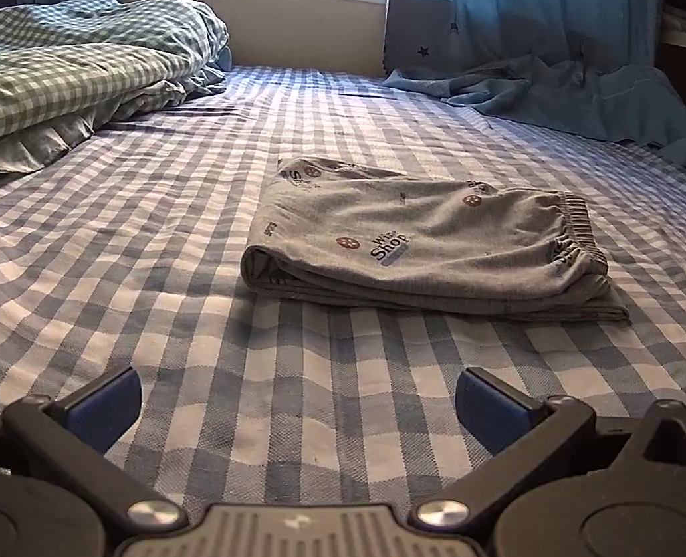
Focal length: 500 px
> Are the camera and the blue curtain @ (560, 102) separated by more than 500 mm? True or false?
true
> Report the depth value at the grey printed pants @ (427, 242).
about 365 mm
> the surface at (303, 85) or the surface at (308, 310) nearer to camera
the surface at (308, 310)
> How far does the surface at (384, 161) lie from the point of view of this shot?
about 621 mm
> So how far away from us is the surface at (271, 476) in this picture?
about 186 mm
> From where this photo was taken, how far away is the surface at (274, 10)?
about 1310 mm
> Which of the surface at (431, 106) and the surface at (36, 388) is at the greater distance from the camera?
the surface at (431, 106)
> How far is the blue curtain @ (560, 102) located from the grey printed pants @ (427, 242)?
about 1124 mm
